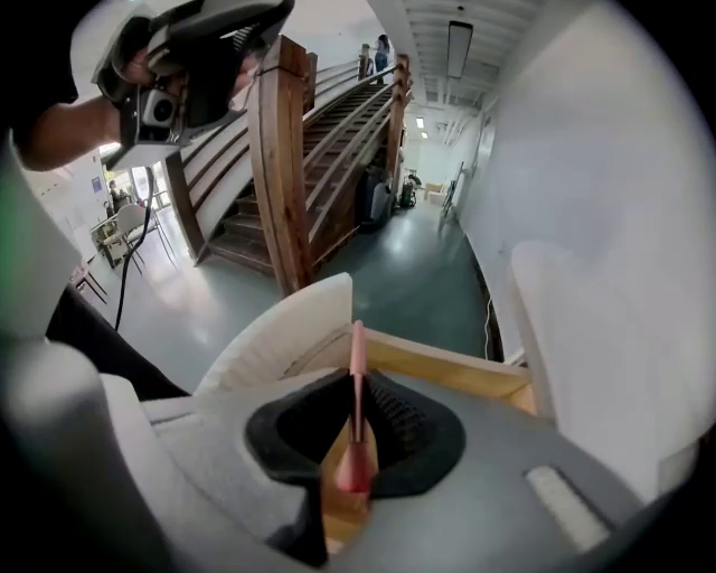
Which object lies further away from the lens, the dark wooden staircase located at (293, 147) or point (506, 240)?
(A) point (506, 240) (B) the dark wooden staircase located at (293, 147)
A
I'm trying to figure out if point (445, 289) or point (389, 161) is closer to the camera. Which?
(A) point (389, 161) (B) point (445, 289)
B
How long would a straight line from the dark wooden staircase located at (293, 147) to point (389, 161) be?
(A) 225 centimeters (B) 382 centimeters
A
How do point (351, 188) and point (488, 278) compare, which is closer to the camera?
(A) point (488, 278) (B) point (351, 188)
A
depth of point (227, 188)
(A) 77 centimeters (B) 285 centimeters (C) 40 centimeters (D) 148 centimeters
D
Say the depth of point (433, 276).
(A) 160 centimeters (B) 258 centimeters
A
